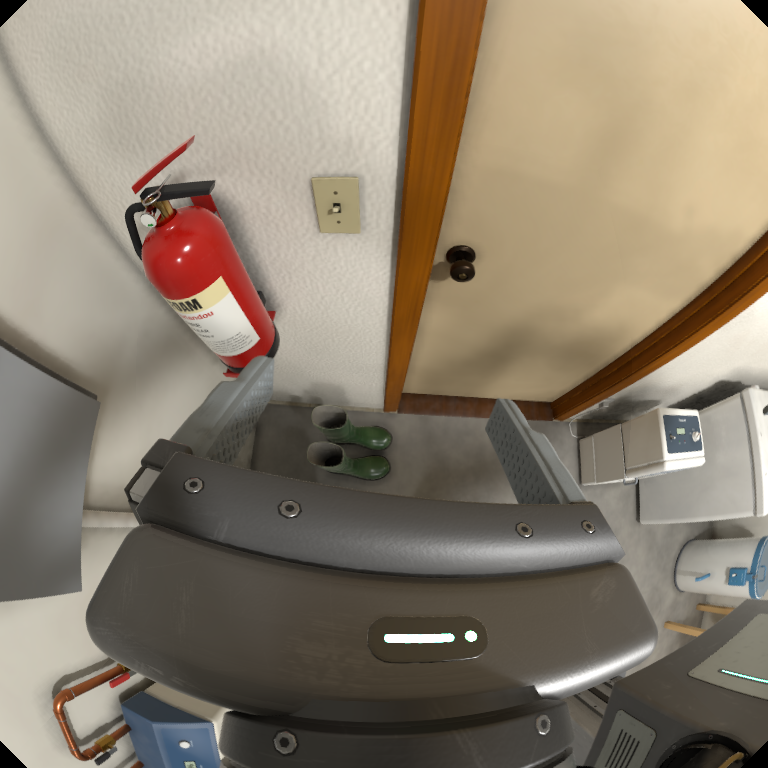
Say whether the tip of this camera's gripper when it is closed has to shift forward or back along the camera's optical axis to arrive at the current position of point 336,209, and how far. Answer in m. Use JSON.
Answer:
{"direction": "forward", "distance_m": 0.269}

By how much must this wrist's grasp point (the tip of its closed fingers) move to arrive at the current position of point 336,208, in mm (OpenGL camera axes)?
(-72, 269, -268)

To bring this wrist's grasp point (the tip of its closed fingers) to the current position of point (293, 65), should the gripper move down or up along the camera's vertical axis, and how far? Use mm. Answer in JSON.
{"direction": "up", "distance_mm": 369}

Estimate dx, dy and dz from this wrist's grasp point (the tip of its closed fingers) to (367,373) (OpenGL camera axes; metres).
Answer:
(-0.057, 0.042, -0.924)

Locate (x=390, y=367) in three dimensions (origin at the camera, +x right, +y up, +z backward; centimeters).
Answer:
(2.0, 5.1, -97.5)

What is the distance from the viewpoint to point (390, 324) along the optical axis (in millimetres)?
770

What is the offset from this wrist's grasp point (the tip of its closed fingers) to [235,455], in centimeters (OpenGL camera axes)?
(-5.5, -2.0, 4.9)

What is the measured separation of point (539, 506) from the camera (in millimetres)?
68

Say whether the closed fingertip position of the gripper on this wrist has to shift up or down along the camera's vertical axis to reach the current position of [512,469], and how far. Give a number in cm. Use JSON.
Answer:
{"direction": "down", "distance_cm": 3.1}

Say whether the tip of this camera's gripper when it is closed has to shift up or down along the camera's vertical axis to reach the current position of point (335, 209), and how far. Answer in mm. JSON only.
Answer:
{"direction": "up", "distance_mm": 268}

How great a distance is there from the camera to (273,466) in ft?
4.436

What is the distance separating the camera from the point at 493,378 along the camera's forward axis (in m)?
1.250

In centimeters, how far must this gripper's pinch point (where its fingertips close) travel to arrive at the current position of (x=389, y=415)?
131.0

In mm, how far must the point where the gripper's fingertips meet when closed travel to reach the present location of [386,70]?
366

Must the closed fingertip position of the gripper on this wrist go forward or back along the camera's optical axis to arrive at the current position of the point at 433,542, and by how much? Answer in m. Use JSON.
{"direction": "back", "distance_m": 0.097}

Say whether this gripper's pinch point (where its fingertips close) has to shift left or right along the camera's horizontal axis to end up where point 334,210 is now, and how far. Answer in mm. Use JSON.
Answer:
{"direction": "left", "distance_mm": 76}

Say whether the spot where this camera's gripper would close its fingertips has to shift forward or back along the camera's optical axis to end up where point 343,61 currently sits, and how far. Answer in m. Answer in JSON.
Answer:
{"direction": "forward", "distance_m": 0.065}
